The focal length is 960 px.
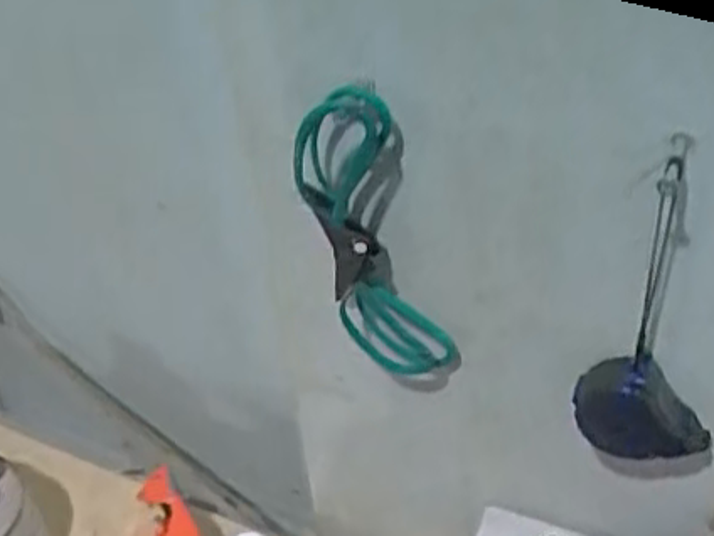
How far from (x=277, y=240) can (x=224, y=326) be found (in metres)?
0.19

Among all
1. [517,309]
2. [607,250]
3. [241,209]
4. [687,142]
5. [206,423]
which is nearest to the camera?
[687,142]

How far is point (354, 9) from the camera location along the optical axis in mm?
584

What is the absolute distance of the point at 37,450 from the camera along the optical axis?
106.3 centimetres

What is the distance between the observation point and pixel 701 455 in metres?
0.66

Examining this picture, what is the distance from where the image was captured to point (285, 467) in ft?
3.85

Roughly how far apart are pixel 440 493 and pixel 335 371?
15.7cm

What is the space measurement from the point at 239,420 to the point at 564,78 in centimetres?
75.9

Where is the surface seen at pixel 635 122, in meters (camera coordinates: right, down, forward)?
(0.150, -0.078, 0.515)

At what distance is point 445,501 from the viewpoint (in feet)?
2.80

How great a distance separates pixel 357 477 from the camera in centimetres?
89.2

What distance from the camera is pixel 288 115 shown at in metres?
0.72

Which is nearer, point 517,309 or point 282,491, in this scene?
point 517,309

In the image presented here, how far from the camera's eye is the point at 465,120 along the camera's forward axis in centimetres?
55.6

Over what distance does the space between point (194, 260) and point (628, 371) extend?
0.50 m

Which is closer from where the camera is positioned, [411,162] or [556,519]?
[411,162]

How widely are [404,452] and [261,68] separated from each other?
368 mm

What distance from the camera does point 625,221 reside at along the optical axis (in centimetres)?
56.8

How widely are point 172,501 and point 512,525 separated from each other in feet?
1.16

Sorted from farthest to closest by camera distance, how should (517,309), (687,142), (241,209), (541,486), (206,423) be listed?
(206,423) → (241,209) → (541,486) → (517,309) → (687,142)

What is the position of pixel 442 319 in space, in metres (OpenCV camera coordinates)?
(0.061, 0.037, 0.690)

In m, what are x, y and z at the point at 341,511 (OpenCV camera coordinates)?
(-0.016, 0.238, 0.937)

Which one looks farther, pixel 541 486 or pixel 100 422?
pixel 100 422
